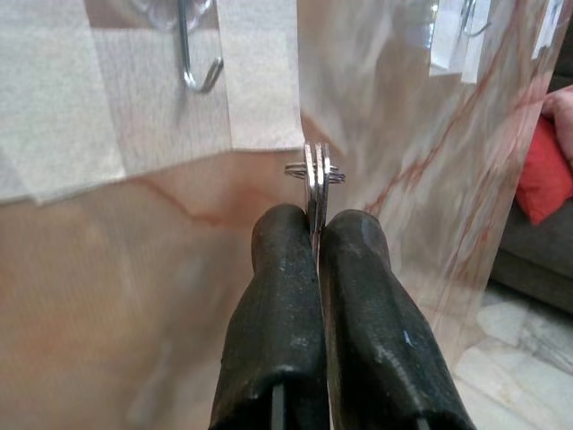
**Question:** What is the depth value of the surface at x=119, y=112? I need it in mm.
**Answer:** 99 millimeters

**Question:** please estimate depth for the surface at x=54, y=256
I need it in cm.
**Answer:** 9.8 centimeters

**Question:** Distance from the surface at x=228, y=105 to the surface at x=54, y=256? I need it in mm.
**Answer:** 70 millimeters

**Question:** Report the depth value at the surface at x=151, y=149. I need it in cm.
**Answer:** 10.9 centimeters

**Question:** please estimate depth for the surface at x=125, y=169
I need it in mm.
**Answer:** 105 millimeters

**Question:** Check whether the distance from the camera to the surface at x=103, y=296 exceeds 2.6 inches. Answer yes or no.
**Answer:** Yes

